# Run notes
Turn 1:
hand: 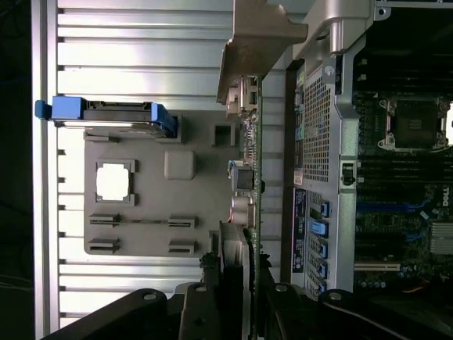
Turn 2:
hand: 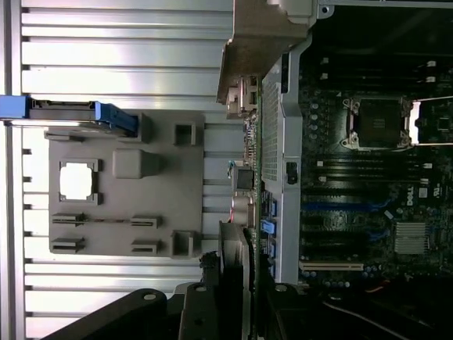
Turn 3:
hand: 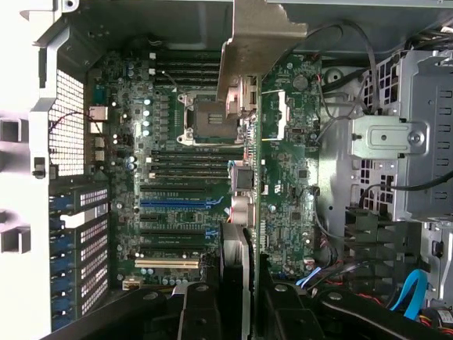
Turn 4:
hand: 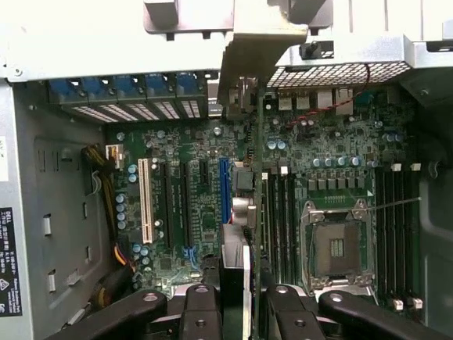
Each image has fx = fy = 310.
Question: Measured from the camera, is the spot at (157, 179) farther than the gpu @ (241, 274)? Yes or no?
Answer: Yes

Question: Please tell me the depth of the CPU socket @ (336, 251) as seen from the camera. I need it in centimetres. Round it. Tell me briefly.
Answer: About 33 centimeters from the camera.

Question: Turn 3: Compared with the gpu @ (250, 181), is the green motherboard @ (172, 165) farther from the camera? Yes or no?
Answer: Yes

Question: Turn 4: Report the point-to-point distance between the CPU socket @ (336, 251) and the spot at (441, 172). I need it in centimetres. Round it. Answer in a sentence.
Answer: It's about 13 centimeters.

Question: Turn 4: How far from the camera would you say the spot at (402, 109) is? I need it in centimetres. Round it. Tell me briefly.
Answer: About 33 centimeters.

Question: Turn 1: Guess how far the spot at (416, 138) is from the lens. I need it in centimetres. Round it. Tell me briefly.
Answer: Looks like 43 centimeters.

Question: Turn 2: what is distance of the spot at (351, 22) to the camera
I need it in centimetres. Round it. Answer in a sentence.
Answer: The camera is 32 centimeters from the spot at (351, 22).

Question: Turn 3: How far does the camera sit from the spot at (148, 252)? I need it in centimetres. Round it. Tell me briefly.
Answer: About 42 centimeters from the camera.

